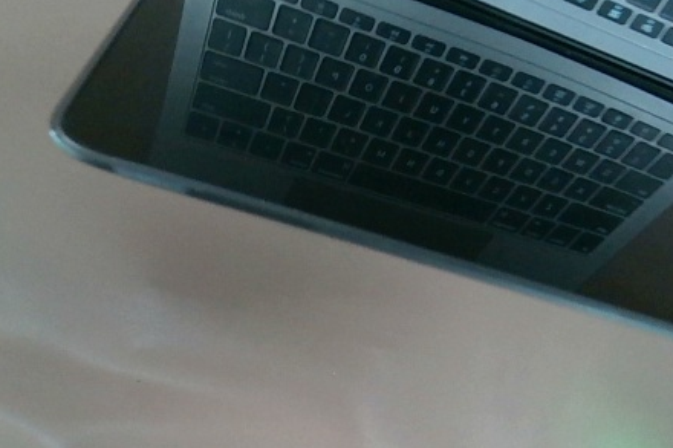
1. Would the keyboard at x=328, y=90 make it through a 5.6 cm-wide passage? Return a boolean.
False
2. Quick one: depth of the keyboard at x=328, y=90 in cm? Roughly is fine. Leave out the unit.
30
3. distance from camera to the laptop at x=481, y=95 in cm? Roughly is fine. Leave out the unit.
30
